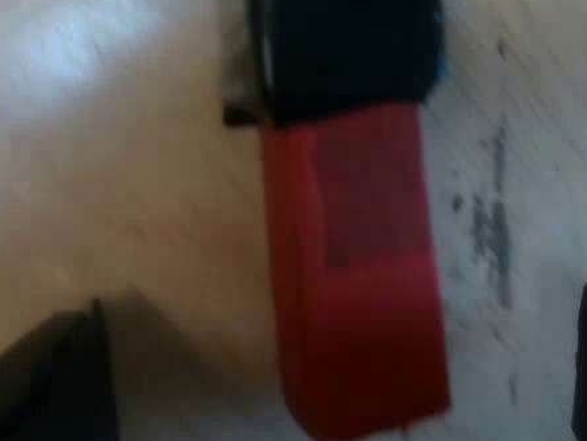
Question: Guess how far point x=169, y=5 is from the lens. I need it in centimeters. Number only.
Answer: 11.7

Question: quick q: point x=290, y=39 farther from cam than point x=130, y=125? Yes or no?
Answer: no

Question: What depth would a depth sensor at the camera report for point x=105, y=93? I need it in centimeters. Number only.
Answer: 11.8

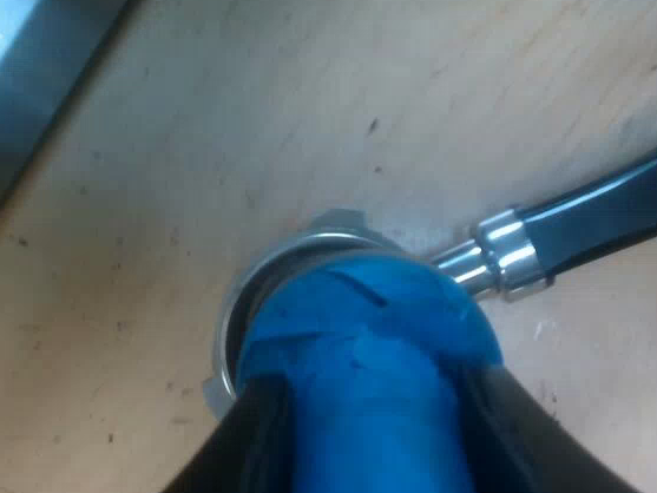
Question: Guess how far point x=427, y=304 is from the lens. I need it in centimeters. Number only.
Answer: 11.2

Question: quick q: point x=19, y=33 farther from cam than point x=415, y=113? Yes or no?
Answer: no

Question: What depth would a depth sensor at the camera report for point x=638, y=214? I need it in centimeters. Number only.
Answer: 19.3

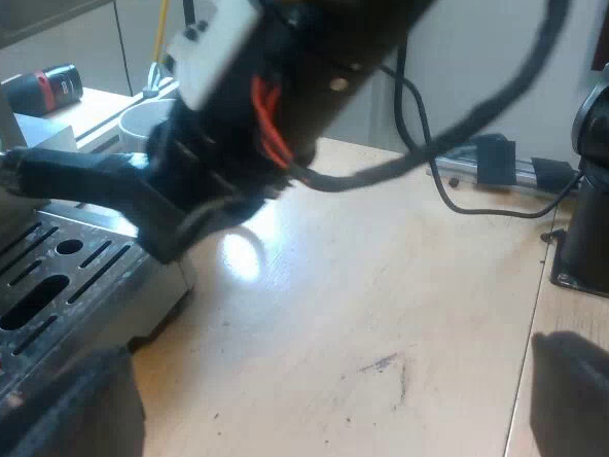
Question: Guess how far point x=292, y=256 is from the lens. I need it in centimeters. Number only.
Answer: 54.2

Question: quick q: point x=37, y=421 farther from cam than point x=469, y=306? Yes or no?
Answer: no

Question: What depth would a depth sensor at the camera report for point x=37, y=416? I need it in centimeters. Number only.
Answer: 9.0

